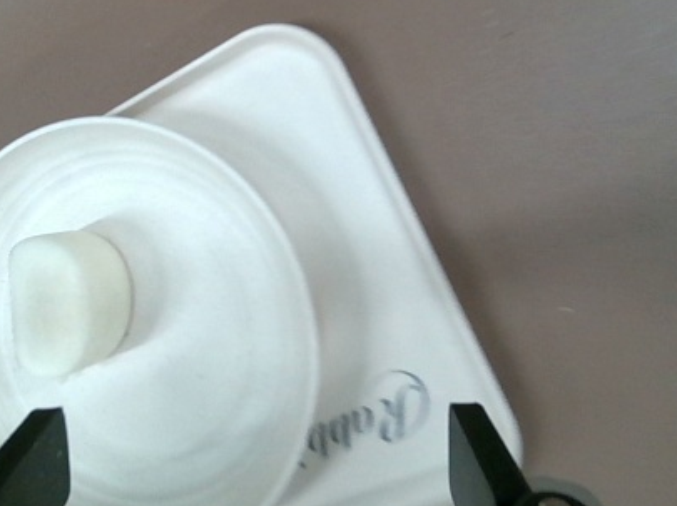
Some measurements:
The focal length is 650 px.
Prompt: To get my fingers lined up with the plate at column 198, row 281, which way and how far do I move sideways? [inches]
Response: 1.4 in to the left

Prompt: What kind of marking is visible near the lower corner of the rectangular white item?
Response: Dark, cursive-style lettering

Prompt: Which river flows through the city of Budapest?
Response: The Danube

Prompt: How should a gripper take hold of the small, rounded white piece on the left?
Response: Gently, by its sides

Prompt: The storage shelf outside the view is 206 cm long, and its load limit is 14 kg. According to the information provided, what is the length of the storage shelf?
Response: 206 cm

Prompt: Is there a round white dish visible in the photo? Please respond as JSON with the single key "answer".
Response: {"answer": "yes"}

